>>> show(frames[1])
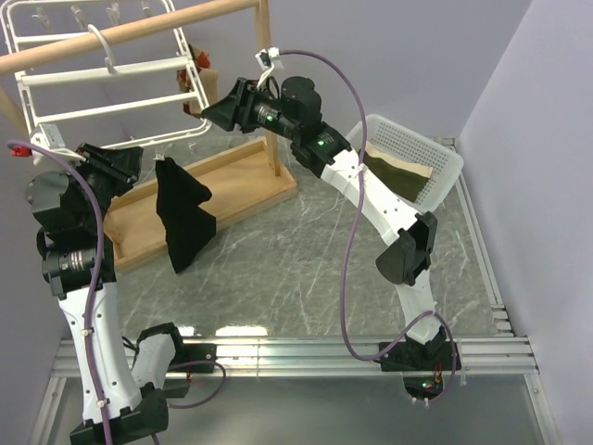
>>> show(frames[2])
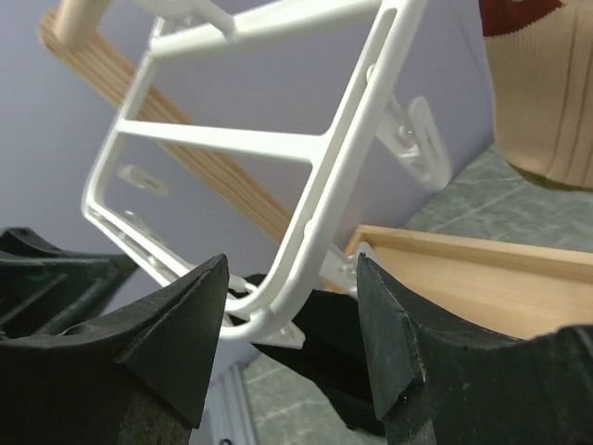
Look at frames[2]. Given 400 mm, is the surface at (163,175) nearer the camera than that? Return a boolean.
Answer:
false
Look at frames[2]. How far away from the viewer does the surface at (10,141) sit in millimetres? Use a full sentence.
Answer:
Measured from the camera, the surface at (10,141) is 459 mm away.
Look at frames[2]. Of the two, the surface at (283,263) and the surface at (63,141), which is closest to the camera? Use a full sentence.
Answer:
In the depth comparison of the surface at (283,263) and the surface at (63,141), the closer one is the surface at (283,263).
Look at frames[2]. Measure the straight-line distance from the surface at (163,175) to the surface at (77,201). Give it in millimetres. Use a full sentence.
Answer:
The surface at (163,175) and the surface at (77,201) sit about 123 mm from each other.
